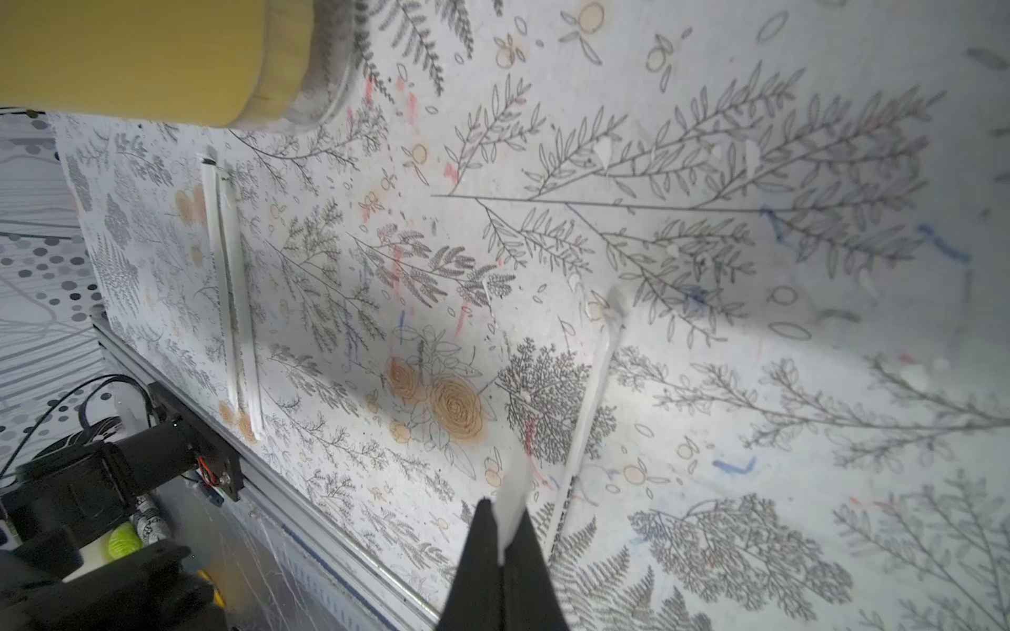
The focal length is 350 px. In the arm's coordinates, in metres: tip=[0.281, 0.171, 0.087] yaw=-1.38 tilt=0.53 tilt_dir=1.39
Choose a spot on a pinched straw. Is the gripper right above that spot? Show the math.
Pinched straw: pixel (513, 491)
Spot straight below the gripper: (579, 400)
Gap right in the image ≈ 0.002 m
Gap up in the image ≈ 0.007 m, ignoring height (the point only appears below the landing spot because of the viewpoint)
Image right, in the arm's axes = (cos(yaw), sin(yaw)) = (cos(-1.38), sin(-1.38)) = (0.190, -0.982)
Image up, in the arm's axes = (-sin(yaw), cos(yaw)) = (0.982, 0.190)
Move = gap right · image right + gap up · image up = 0.002 · (0.190, -0.982) + 0.007 · (0.982, 0.190) = (0.007, -0.001) m
Target = tip + move = (0.281, 0.171) + (0.007, -0.001) = (0.288, 0.170) m
Length of the move = √(0.007² + (-0.001)²) = 0.007 m
Lined up (within 0.02 m)? 0.007 < 0.02, so yes
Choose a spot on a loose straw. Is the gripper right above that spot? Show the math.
Loose straw: pixel (593, 405)
Spot straight below the gripper: (579, 400)
Gap right in the image ≈ 0.006 m
Gap up in the image ≈ 0.002 m
Image right, in the arm's axes = (cos(yaw), sin(yaw)) = (cos(-1.38), sin(-1.38)) = (0.190, -0.982)
Image up, in the arm's axes = (-sin(yaw), cos(yaw)) = (0.982, 0.190)
Move = gap right · image right + gap up · image up = 0.006 · (0.190, -0.982) + 0.002 · (0.982, 0.190) = (0.003, -0.006) m
Target = tip + move = (0.281, 0.171) + (0.003, -0.006) = (0.284, 0.165) m
Length of the move = √(0.003² + (-0.006)²) = 0.007 m
Lined up (within 0.02 m)? 0.007 < 0.02, so yes
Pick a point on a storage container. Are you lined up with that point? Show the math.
Storage container: pixel (137, 54)
Spot straight below the gripper: (579, 400)
Gap right in the image ≈ -0.131 m
Gap up in the image ≈ 0.119 m
Image right, in the arm's axes = (cos(yaw), sin(yaw)) = (cos(-1.38), sin(-1.38)) = (0.190, -0.982)
Image up, in the arm's axes = (-sin(yaw), cos(yaw)) = (0.982, 0.190)
Move = gap right · image right + gap up · image up = -0.131 · (0.190, -0.982) + 0.119 · (0.982, 0.190) = (0.092, 0.151) m
Target = tip + move = (0.281, 0.171) + (0.092, 0.151) = (0.373, 0.322) m
Length of the move = √(0.092² + 0.151²) = 0.177 m
Lined up (within 0.02 m)? 0.177 ≥ 0.02, so no
